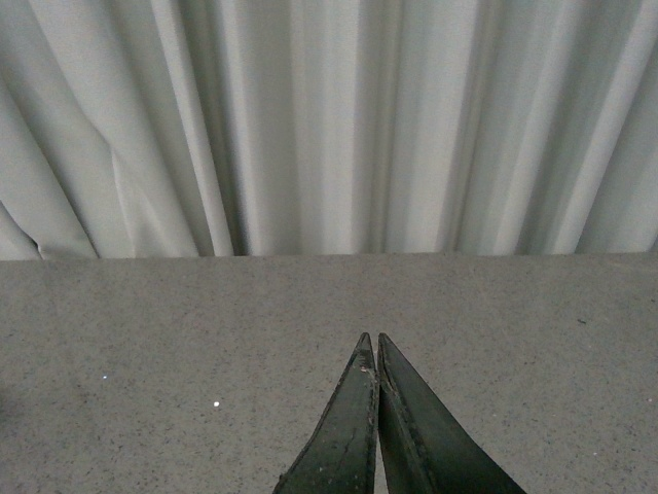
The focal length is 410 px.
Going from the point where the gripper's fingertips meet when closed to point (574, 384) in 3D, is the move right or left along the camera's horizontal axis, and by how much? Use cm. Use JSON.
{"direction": "right", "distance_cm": 24.8}

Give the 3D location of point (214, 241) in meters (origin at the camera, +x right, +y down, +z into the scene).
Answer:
(-0.175, -0.016, 0.624)

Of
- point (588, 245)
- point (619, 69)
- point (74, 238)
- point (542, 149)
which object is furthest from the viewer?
point (588, 245)

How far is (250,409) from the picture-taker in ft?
1.31

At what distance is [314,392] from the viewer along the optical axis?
0.42 meters

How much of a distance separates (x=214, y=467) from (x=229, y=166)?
1.291 feet

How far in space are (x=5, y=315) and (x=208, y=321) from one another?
0.26 m

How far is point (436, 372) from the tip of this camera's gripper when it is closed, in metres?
0.37

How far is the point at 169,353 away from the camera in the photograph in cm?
46.3

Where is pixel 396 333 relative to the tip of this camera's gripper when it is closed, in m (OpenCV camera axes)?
(0.072, 0.075, 0.390)

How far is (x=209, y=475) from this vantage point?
343 mm

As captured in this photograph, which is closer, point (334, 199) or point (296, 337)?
point (296, 337)

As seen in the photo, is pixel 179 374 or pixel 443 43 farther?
pixel 443 43

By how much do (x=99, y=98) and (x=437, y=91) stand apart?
413 millimetres

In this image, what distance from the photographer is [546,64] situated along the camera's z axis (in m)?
0.50

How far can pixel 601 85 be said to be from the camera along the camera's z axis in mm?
518

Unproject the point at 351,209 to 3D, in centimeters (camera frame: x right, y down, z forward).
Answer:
(3.2, -6.2, 60.2)

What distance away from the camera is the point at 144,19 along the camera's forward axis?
469 mm

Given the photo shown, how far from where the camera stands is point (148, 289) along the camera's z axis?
22.18 inches

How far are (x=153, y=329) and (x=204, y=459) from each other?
0.20 m

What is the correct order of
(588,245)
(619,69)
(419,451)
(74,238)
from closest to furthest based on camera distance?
(419,451)
(619,69)
(74,238)
(588,245)

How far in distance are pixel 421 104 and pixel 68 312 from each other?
536 mm

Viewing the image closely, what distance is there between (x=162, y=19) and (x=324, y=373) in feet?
1.39

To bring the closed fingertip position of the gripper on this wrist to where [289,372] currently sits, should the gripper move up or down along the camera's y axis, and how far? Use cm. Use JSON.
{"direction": "down", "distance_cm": 10.6}

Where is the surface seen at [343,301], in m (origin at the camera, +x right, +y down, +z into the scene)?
(0.019, 0.065, 0.543)

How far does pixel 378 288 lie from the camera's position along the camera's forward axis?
56.8 cm

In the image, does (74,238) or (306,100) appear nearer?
(306,100)
